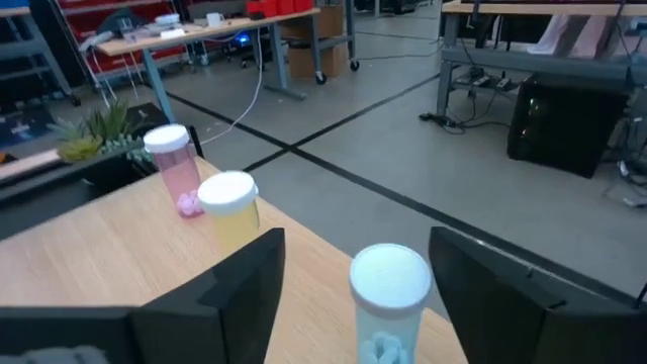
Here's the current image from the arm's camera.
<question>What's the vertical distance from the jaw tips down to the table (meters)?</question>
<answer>~0.07m</answer>
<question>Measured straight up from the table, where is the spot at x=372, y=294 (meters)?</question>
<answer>~0.06m</answer>
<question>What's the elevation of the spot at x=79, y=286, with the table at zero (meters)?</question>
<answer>~0.00m</answer>
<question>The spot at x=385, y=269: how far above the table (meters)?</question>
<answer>~0.06m</answer>
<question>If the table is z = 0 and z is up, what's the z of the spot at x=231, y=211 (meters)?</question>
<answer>~0.06m</answer>
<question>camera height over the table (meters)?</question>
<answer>~0.14m</answer>
